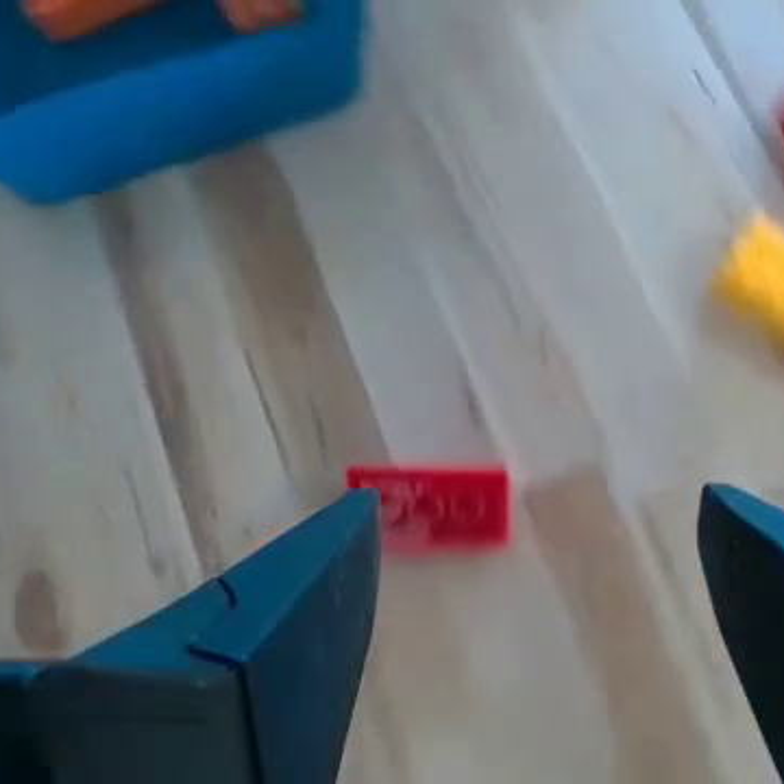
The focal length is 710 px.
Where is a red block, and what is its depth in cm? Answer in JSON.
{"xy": [447, 504], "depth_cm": 28.0}
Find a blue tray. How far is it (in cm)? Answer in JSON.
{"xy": [72, 116], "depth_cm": 27.3}
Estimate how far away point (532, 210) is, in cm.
33.5
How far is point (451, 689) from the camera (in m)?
0.280
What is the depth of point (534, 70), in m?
0.355
